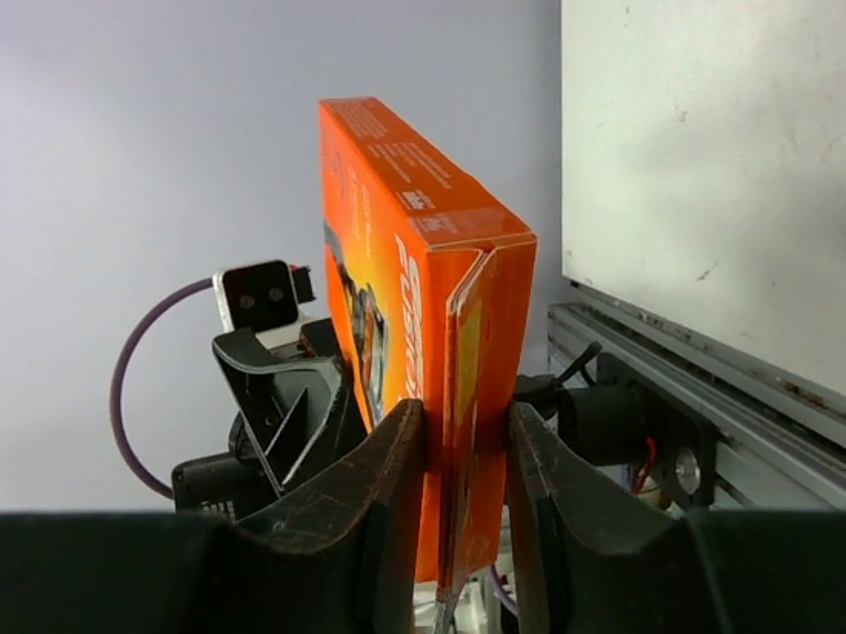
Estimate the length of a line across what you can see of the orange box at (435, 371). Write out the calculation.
True size ≈ 12.2 cm
Edges: (426, 142), (444, 582)
Apparent size = √((444 - 426)² + (582 - 142)²) = 440 px
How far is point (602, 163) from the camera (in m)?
0.55
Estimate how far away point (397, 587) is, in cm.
9.4
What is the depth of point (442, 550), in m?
0.14
